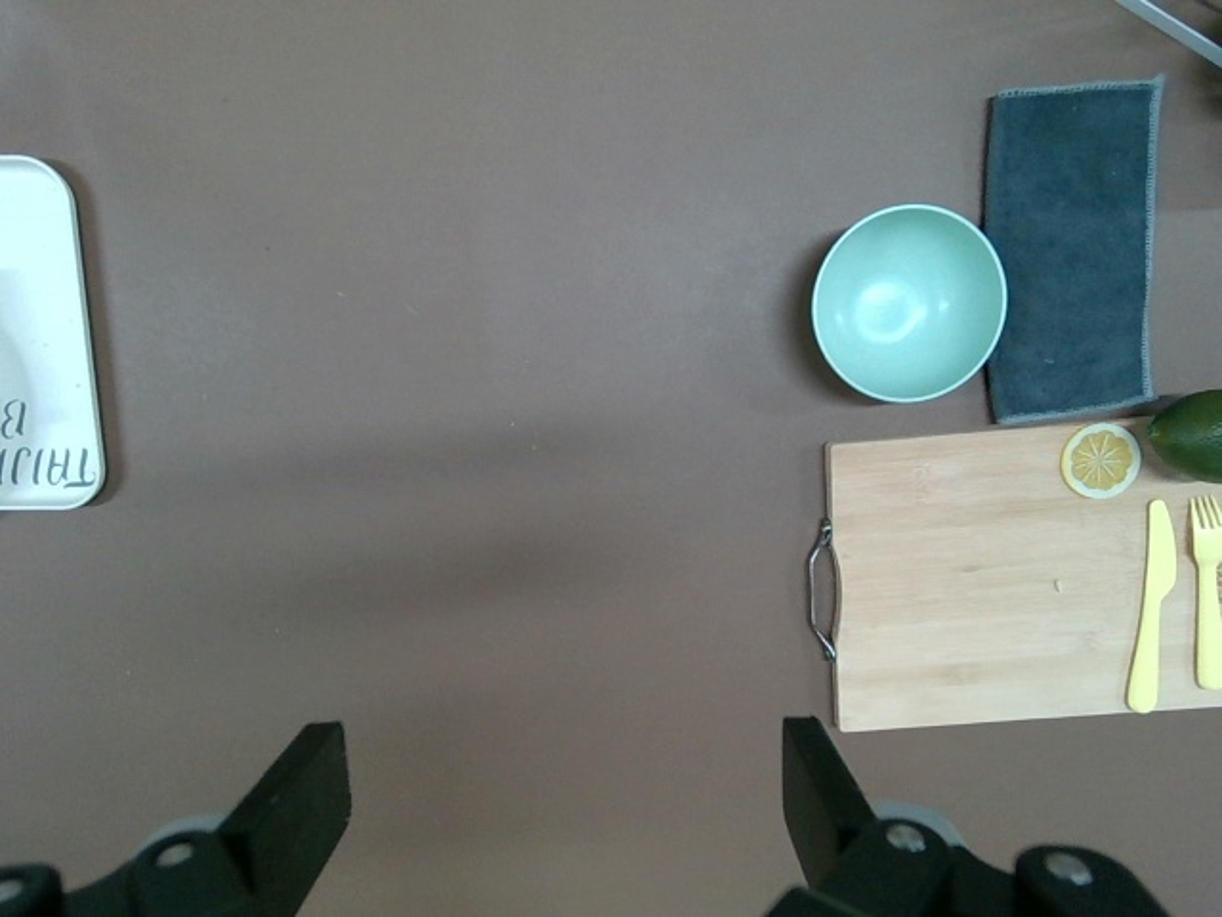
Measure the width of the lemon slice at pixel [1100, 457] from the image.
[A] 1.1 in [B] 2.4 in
B

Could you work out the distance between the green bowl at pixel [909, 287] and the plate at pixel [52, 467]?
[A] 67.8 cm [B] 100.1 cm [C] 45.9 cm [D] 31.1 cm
A

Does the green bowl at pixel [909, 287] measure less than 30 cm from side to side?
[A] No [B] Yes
B

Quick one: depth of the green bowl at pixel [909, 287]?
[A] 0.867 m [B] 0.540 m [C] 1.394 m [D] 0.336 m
B

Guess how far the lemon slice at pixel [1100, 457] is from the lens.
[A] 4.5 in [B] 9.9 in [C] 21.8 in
C

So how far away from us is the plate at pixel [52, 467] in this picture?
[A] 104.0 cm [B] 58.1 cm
B

